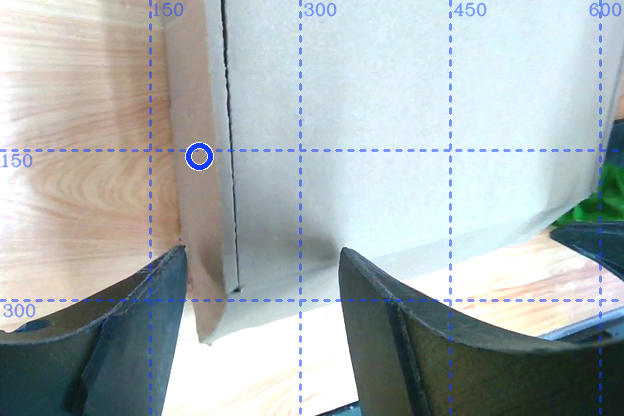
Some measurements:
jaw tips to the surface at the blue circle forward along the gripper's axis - 2 cm
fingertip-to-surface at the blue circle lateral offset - 2 cm left
